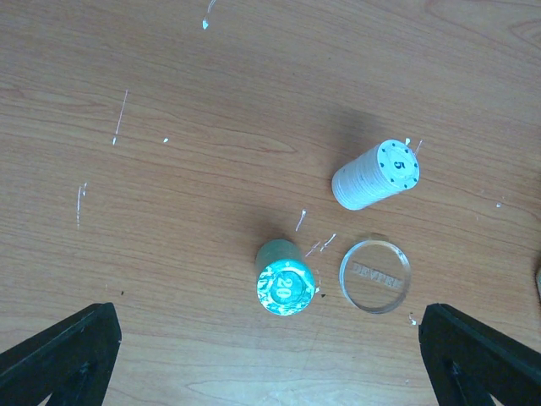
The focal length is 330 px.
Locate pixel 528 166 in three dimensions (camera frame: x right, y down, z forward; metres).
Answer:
(0.251, -0.037, 0.313)

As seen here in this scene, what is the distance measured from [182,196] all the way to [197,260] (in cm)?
5.2

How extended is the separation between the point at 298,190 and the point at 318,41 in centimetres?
13.5

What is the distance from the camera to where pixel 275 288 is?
21.4 cm

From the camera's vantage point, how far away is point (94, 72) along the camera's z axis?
263 mm

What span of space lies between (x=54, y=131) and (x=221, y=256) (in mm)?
162

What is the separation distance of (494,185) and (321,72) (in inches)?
7.61

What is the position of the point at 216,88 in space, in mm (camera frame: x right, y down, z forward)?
(-42, -97, 276)

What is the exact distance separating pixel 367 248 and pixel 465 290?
3.98 inches

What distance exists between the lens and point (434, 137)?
30.1cm

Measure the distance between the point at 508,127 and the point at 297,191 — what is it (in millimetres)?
219

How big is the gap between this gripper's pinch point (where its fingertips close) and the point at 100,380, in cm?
4.7

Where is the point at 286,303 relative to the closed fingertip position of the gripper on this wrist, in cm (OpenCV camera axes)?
(1.2, 3.0, 12.0)

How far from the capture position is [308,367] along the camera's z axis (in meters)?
0.267

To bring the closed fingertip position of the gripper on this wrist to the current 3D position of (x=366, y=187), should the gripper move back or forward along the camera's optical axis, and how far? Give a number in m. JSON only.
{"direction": "forward", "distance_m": 0.147}

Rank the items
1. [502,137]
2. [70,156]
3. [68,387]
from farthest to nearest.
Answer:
[502,137]
[70,156]
[68,387]

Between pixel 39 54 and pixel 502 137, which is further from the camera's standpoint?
pixel 502 137

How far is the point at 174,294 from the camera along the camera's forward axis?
10.12 inches

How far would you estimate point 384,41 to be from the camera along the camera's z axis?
0.302m

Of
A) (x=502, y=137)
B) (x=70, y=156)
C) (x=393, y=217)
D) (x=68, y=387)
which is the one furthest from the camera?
(x=502, y=137)

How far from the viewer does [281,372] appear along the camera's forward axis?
264 millimetres

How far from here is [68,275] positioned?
247 mm

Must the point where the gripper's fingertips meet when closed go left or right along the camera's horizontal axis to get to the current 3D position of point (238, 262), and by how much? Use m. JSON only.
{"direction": "left", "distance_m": 0.024}

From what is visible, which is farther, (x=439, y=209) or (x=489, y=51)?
(x=489, y=51)

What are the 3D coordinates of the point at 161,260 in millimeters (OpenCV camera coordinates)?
(-82, 44, 258)

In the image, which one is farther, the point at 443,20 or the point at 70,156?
the point at 443,20

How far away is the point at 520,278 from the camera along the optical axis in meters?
0.302
